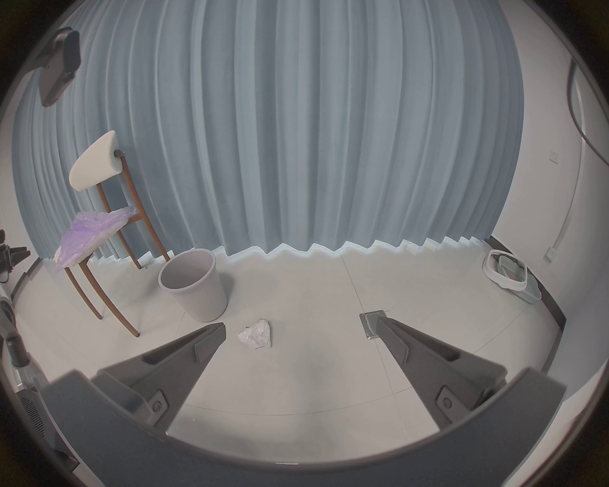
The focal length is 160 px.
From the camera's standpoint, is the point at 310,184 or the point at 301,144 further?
the point at 310,184

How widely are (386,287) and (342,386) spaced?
0.49 meters

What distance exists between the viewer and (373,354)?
1.595 ft

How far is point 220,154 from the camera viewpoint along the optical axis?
61.6cm

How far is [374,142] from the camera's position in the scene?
0.64 metres

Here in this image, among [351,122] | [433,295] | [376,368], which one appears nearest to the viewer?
[376,368]

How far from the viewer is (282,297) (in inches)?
27.78

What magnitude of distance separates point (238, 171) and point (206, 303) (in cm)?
59.7

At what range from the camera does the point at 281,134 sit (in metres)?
0.63

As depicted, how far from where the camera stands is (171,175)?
23.57 inches

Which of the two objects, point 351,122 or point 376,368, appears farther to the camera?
point 351,122

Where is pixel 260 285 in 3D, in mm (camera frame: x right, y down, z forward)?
(-210, 196, 762)

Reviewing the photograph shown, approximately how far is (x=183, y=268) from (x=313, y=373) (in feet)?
2.12

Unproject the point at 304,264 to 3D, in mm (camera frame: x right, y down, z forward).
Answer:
(3, 109, 879)

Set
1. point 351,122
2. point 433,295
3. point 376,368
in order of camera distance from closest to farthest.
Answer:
1. point 376,368
2. point 351,122
3. point 433,295

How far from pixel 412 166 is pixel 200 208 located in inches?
44.38

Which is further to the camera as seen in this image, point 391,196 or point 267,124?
point 391,196

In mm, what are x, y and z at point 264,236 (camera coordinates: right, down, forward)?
(-210, -44, 851)

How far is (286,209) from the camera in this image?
847mm

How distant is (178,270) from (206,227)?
338 mm

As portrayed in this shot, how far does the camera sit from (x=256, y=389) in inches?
15.70

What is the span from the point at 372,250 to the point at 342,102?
2.641 ft

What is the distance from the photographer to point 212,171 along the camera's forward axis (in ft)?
2.04
